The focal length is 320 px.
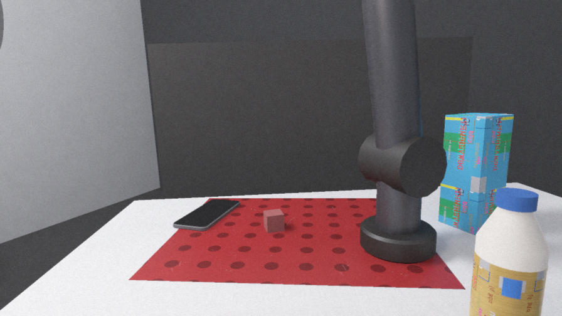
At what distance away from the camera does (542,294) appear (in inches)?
10.75

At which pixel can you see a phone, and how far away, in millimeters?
(206,215), 638 millimeters

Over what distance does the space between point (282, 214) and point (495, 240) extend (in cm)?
34.6

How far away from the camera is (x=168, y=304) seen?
0.379 metres

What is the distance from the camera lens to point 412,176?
428mm

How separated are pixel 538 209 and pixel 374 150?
430 mm

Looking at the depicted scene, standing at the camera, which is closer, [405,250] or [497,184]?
[405,250]

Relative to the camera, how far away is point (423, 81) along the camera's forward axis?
100.6 cm

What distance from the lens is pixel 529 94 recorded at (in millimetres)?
2321

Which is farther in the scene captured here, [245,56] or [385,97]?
[245,56]

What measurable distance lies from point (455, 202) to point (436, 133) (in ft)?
1.794

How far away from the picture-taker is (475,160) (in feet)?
1.701

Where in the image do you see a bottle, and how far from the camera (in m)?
[510, 258], 0.268 m

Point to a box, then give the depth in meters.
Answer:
(473, 167), 0.522 meters

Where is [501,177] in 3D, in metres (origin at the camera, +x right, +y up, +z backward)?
(0.375, -0.034, -0.541)

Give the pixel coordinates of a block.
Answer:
(273, 221)

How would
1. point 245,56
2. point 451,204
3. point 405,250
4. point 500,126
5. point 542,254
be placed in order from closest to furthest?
point 542,254 < point 405,250 < point 500,126 < point 451,204 < point 245,56

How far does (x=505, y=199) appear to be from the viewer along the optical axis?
274 mm

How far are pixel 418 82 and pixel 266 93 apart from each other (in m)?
0.609

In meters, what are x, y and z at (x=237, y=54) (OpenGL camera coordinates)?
(-0.131, 0.313, -0.958)

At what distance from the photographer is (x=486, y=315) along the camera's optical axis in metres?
0.289
